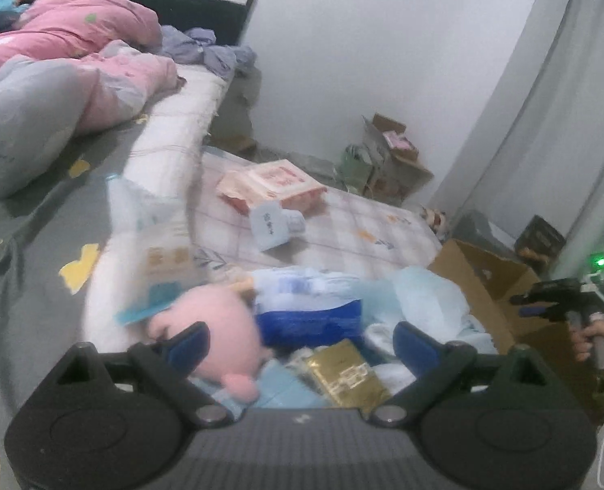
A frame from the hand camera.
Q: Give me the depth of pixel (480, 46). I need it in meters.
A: 1.295
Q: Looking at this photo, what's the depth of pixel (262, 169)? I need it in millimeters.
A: 525
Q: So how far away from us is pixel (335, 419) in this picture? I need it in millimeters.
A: 57
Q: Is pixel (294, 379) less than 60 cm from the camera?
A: yes
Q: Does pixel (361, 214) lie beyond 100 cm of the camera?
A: no
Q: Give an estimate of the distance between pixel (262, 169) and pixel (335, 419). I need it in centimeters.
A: 50.5
